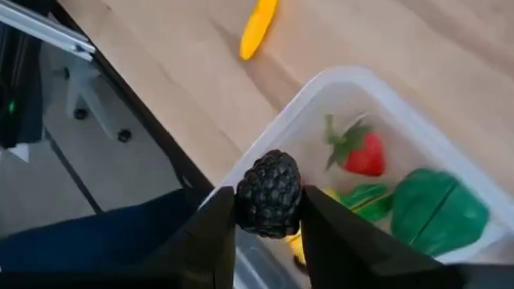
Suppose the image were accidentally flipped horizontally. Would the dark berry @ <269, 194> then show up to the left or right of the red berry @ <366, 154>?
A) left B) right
B
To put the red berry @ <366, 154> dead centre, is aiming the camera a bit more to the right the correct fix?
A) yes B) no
A
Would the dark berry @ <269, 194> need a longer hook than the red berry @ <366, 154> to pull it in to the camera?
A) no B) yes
A
